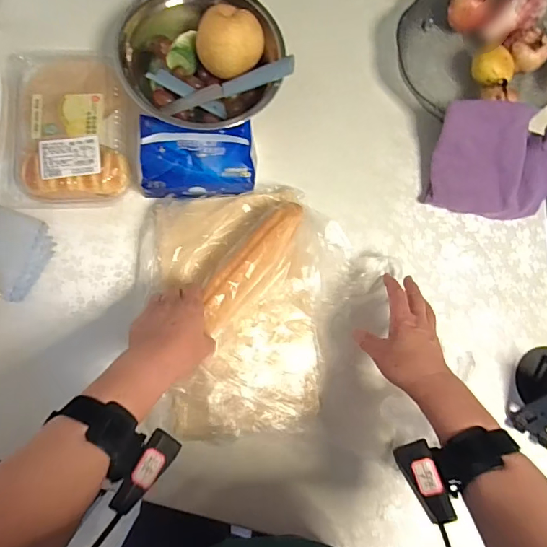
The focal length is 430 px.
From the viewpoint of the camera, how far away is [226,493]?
0.54 metres

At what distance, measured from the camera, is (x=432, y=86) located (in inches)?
25.56

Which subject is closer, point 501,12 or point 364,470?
point 364,470

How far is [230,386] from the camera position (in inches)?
20.42

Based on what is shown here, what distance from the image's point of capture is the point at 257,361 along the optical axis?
54.1 cm

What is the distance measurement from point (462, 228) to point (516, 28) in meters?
0.31

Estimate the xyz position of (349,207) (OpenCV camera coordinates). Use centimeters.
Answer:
(11.0, -9.5, 62.3)

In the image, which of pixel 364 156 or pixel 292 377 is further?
pixel 364 156

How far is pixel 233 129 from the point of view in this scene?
1.749 feet

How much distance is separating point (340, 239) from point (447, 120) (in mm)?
220

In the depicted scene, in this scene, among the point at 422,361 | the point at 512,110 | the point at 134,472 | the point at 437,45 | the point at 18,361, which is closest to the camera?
the point at 134,472

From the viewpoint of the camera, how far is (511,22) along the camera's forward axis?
62.7cm

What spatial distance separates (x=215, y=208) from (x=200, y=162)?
0.207 ft

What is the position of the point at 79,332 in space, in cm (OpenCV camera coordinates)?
(-24.6, 7.5, 54.6)

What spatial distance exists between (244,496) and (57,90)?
22.88 inches

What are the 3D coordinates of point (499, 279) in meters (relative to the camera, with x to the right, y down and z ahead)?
(0.326, 0.009, 0.623)

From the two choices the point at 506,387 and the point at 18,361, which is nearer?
the point at 18,361

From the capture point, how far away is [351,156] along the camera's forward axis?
2.092 feet

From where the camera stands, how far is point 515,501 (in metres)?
0.34

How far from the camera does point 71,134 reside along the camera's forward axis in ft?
1.75

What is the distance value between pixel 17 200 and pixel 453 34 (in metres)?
0.68

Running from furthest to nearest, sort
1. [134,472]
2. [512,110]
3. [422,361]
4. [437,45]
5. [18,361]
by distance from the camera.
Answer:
[437,45], [512,110], [18,361], [422,361], [134,472]

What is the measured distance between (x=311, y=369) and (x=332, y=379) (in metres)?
0.04
